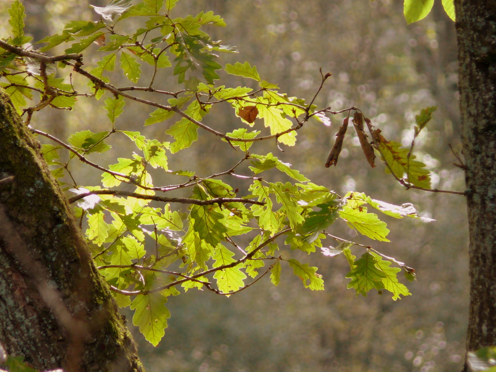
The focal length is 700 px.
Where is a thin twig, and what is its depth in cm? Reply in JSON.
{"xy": [166, 199], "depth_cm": 114.7}
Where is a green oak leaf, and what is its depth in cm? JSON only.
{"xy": [150, 315], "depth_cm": 118.5}
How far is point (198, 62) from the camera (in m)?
1.065
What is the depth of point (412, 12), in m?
1.278
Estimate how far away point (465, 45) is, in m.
1.159
